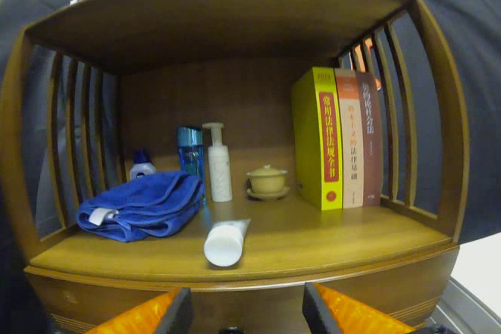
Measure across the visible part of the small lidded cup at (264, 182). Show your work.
Real size ≈ 8.3 cm
Edge pixels: (245, 182), (287, 182)
Size in pixels = 287 - 245 = 42 px
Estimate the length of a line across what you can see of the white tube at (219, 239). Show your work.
Real size ≈ 3.5 cm
Edge pixels: (207, 237), (243, 245)
Size in pixels = √((243 - 207)² + (245 - 237)²) = 37 px
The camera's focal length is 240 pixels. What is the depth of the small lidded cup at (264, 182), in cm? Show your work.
Distance from the camera = focal length · real size / size in pixels = 240 · 8.3 / 42 = 47.4 cm
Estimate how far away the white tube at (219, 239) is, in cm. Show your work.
Distance from the camera = focal length · real size / size in pixels = 240 · 3.5 / 37 = 22.7 cm
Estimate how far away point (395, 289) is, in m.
0.198
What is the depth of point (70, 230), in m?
0.313
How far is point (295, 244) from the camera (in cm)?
26.3
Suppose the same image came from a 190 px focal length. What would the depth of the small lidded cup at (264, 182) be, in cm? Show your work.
Distance from the camera = focal length · real size / size in pixels = 190 · 8.3 / 42 = 37.5 cm
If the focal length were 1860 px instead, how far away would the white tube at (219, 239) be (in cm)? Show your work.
Distance from the camera = focal length · real size / size in pixels = 1860 · 3.5 / 37 = 175.9 cm
